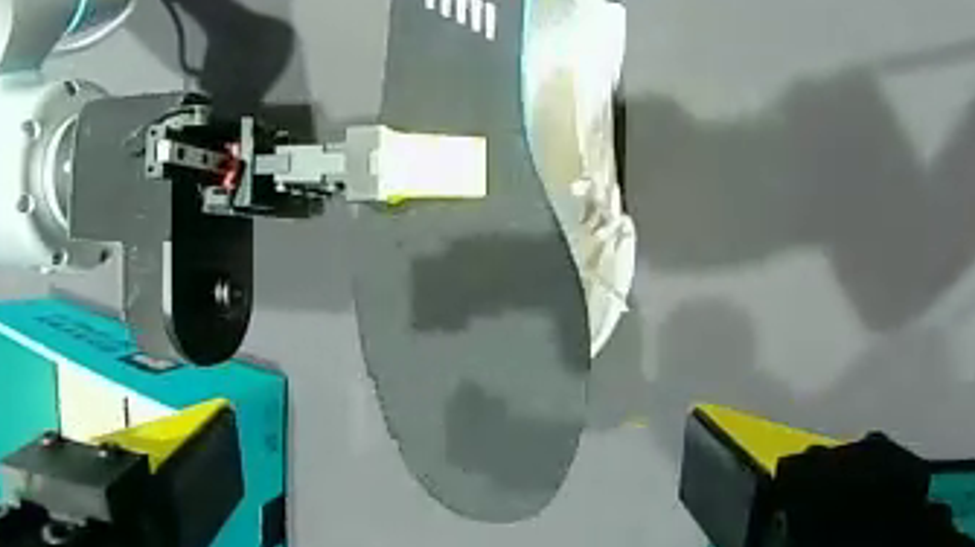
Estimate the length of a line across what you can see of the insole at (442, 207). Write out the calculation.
True span: about 7.3 cm
Endpoints: (355, 220), (542, 193)
Span in the image = sqrt((542 - 355)^2 + (220 - 193)^2) = 189 px
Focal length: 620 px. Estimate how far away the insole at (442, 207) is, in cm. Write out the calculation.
Distance from the camera = focal length * true span / span in the image = 620 * 7.3 / 189 = 23.9 cm
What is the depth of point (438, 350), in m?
0.23
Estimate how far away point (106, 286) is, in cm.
59.7
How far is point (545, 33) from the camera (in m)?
0.41
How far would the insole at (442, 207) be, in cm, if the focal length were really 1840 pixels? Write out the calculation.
Distance from the camera = focal length * true span / span in the image = 1840 * 7.3 / 189 = 71.1 cm
